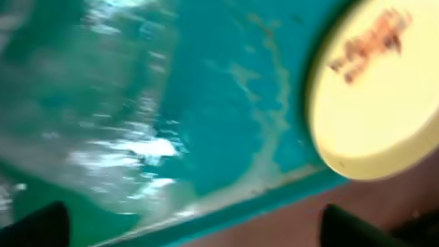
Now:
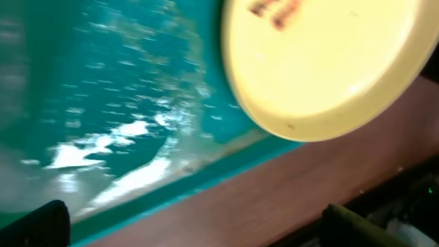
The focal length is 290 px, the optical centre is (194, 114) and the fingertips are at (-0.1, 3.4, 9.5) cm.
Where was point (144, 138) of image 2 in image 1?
[229, 162]
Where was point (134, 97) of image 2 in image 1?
[230, 125]
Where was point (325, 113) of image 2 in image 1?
[369, 156]
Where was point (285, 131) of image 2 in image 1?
[338, 168]
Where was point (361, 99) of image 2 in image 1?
[399, 149]
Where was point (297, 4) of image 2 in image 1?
[365, 66]
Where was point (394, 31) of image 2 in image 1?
[434, 95]
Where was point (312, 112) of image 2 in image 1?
[359, 154]
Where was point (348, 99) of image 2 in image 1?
[389, 147]
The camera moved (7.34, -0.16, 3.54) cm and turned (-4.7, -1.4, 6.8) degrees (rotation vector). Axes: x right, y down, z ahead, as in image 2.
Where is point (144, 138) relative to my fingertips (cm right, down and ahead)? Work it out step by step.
In image 1: (229, 162)
Lens distortion: small
Corrected for the turn = (229, 162) rotated by (4.7, 1.4, -6.8) degrees = (240, 133)
Shift in x = 240 - 144 = 96 px
Pixels from centre = 240 - 194 = 46 px
Depth = (focal length * move right - pixels from centre * move ahead) / shift = (290 * 7.34 - 46 * 3.54) / 96 = (2128.6 - 162.84) / 96 = 1965.76 / 96 = 20.5 cm
Right of the camera = (x - centre x) * depth / focal length = (144 - 194) * 20.5 / 290 = -3.5 cm
Down from the camera = (y - centre y) * depth / focal length = (138 - 114) * 20.5 / 290 = 1.7 cm
From the fingertips = (right, down, depth) - fingertips = (-3.5, 1.7, 20.5) - (-0.1, 3.4, 9.5) = (-3.4, -1.7, 11.0) cm
Would closing now pinch that exact spot? no
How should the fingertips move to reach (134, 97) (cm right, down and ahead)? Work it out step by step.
In image 1: (230, 125)
Lens distortion: small
Corrected for the turn = (230, 125) rotated by (4.7, 1.4, -6.8) degrees = (237, 96)
Shift in x = 237 - 134 = 103 px
Pixels from centre = 237 - 194 = 43 px
Depth = (focal length * move right - pixels from centre * move ahead) / shift = (290 * 7.34 - 43 * 3.54) / 103 = (2128.6 - 152.22) / 103 = 1976.38 / 103 = 19.2 cm
Right of the camera = (x - centre x) * depth / focal length = (134 - 194) * 19.2 / 290 = -4.0 cm
Down from the camera = (y - centre y) * depth / focal length = (97 - 114) * 19.2 / 290 = -1.1 cm
From the fingertips = (right, down, depth) - fingertips = (-4.0, -1.1, 19.2) - (-0.1, 3.4, 9.5) = (-3.9, -4.5, 9.7) cm
Would closing now pinch that exact spot? no
